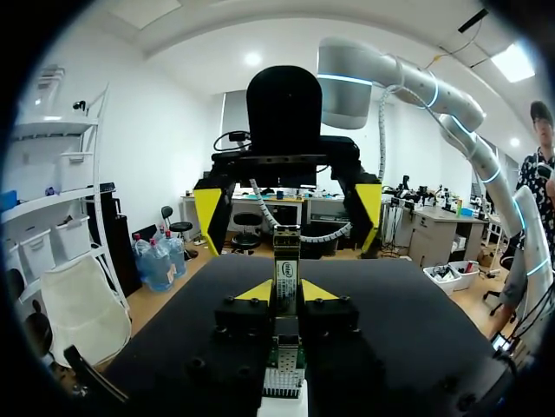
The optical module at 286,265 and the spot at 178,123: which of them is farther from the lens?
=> the spot at 178,123
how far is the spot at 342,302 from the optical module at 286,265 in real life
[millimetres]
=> about 44 mm
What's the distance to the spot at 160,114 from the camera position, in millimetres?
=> about 1710 mm
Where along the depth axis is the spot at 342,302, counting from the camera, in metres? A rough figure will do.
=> about 0.09 m
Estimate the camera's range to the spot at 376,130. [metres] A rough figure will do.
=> about 2.52 m
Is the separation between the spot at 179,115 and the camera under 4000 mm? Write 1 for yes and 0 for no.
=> 1
